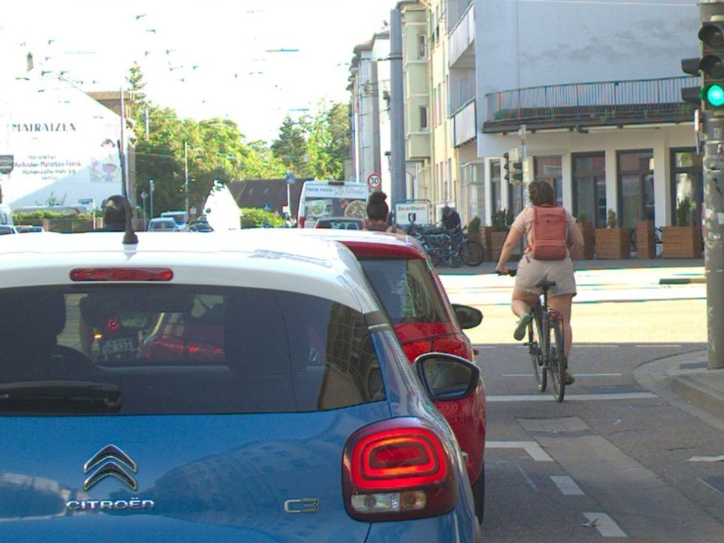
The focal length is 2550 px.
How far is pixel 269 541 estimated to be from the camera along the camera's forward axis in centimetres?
565

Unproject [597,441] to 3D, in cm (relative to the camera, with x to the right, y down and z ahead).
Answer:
(169, 121, 1826)

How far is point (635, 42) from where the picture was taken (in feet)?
242

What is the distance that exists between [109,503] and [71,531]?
107 mm

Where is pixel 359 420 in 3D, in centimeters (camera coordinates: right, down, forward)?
(-1, 34, 590)

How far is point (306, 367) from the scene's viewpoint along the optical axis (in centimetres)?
575

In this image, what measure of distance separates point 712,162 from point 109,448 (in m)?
65.2

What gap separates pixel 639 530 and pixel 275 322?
698 centimetres

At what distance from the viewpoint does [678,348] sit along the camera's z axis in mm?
27285

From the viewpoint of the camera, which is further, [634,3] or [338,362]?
[634,3]

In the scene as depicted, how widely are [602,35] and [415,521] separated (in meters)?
68.7

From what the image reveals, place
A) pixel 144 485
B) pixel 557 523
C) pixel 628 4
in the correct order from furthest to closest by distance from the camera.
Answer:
pixel 628 4 → pixel 557 523 → pixel 144 485

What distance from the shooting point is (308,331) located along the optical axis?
5827mm

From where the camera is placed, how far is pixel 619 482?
49.7 feet

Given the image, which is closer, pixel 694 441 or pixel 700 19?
pixel 694 441

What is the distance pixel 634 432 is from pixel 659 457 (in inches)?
73.0

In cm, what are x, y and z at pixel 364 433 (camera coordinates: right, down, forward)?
(1, 37, 585)

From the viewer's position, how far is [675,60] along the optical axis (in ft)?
242

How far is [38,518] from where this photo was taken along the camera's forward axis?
564 cm

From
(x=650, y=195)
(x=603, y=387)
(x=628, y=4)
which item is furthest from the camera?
(x=650, y=195)

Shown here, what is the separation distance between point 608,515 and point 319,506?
303 inches

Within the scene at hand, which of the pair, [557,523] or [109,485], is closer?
[109,485]

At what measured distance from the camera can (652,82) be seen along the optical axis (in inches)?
2902
